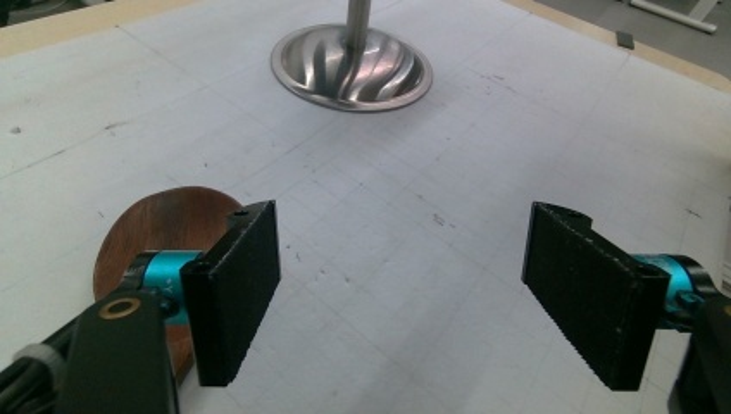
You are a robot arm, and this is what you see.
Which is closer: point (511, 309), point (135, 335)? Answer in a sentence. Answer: For point (511, 309) versus point (135, 335), closer to the camera is point (135, 335).
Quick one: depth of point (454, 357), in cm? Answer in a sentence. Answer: The z-distance from the camera to point (454, 357) is 18.5cm.
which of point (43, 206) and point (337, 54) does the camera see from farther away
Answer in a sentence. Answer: Given point (43, 206) and point (337, 54), the farther one from the lens is point (337, 54).
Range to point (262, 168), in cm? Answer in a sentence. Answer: Point (262, 168) lies at roughly 25.2cm from the camera.
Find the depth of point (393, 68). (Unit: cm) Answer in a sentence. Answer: The picture puts point (393, 68) at a depth of 34.0cm.
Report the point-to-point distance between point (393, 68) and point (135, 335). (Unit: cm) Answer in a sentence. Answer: The real-world distance between point (393, 68) and point (135, 335) is approximately 32.3cm.
